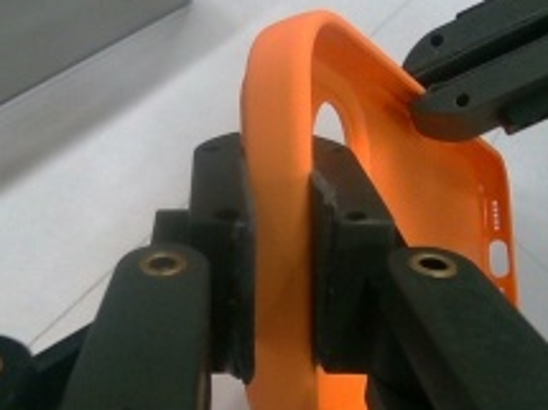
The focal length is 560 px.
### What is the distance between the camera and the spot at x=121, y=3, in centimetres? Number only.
24.6

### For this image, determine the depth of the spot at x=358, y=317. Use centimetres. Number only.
8.3

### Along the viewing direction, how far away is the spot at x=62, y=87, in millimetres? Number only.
212

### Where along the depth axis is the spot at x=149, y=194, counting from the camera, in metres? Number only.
0.206

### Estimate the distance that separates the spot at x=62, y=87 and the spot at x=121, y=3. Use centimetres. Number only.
5.8

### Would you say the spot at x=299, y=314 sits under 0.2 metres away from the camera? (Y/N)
Y

